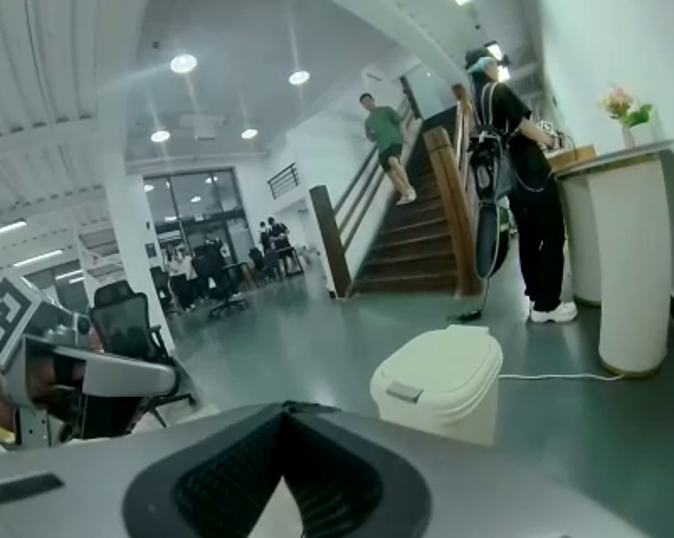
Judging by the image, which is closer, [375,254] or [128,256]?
[128,256]

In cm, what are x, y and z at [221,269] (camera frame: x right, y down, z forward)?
(-185.2, 0.5, 378.4)

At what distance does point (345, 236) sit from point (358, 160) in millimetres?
1348

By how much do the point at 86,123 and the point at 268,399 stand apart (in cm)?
323.2

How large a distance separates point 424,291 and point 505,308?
917 mm

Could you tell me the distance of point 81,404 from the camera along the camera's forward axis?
0.13 m

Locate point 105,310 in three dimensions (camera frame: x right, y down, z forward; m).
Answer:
(-1.916, 0.342, 1.556)

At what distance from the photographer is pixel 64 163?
6.686 feet

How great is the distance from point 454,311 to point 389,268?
1.24m

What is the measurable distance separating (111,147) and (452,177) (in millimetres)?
3498

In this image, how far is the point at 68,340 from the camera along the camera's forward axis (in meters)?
0.14

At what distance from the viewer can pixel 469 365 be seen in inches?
19.04

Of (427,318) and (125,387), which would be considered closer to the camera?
(125,387)

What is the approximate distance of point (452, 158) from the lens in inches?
74.88

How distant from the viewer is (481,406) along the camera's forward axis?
1.462 feet

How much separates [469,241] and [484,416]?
175.9 centimetres

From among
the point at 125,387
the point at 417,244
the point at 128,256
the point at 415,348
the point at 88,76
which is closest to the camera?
the point at 125,387

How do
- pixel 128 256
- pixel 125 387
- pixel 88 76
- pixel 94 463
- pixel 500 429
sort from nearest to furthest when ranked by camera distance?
pixel 94 463, pixel 125 387, pixel 500 429, pixel 88 76, pixel 128 256

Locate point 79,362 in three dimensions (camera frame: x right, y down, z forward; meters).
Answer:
(-0.196, 0.074, 0.127)

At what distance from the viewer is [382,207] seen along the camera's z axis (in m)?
3.93

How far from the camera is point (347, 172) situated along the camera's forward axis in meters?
3.55

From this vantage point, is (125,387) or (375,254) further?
(375,254)

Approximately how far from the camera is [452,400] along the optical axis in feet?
1.32
